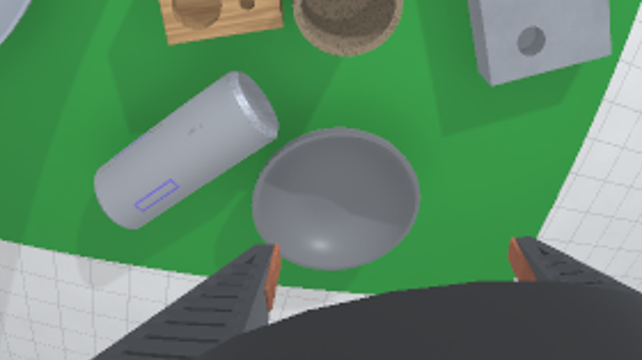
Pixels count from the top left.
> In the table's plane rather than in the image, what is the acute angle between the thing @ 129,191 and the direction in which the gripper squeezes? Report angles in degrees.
31
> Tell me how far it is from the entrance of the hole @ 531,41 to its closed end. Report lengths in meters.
0.016
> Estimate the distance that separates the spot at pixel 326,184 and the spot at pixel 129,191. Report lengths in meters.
0.149
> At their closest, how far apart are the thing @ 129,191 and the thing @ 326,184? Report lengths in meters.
0.009
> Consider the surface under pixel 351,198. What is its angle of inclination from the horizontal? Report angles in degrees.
1
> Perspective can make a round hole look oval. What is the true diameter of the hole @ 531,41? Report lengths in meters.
0.022
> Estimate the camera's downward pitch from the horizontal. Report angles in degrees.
57
